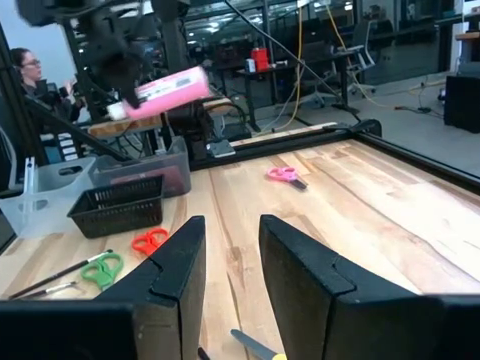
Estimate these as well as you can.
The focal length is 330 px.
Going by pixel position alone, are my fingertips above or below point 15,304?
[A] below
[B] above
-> [B]
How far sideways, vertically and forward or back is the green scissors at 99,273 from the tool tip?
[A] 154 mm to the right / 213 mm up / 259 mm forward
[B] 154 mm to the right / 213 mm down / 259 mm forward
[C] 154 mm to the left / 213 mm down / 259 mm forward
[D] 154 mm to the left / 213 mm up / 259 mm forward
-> [C]
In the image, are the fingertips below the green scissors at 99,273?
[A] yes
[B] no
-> [B]
